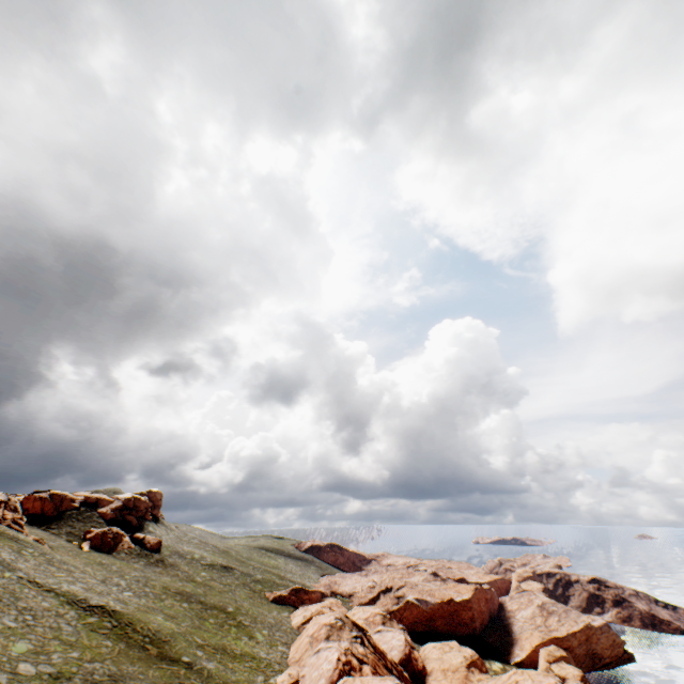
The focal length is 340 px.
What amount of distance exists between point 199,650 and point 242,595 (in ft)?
89.8

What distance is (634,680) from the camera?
206 feet

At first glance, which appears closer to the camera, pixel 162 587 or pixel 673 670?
pixel 162 587

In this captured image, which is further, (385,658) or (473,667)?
(473,667)

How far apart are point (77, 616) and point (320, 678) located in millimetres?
25660

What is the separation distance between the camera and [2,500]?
5306cm

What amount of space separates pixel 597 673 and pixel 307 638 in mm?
61934

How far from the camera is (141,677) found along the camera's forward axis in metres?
29.4

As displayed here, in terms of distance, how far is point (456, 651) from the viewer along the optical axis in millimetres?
56094

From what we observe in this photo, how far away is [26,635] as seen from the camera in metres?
28.1

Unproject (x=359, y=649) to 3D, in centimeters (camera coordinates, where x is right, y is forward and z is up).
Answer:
(213, 4125, -3706)

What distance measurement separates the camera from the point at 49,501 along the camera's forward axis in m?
63.8

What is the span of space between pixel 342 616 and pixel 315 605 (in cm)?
1890

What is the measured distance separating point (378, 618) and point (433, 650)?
36.3ft

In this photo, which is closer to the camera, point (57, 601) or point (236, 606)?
point (57, 601)

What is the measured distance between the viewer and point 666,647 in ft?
250

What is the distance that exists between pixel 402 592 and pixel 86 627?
62.6 m

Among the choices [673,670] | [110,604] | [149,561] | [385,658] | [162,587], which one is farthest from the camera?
[673,670]

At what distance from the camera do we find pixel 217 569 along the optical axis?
69188mm

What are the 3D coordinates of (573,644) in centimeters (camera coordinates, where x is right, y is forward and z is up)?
(4486, 6631, -5875)

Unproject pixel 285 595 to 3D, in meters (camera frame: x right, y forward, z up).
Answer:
(-10.85, 66.12, -49.08)

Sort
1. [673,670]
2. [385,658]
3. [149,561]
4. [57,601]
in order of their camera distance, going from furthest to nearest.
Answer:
1. [673,670]
2. [149,561]
3. [385,658]
4. [57,601]

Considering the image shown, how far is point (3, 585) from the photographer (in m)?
32.8
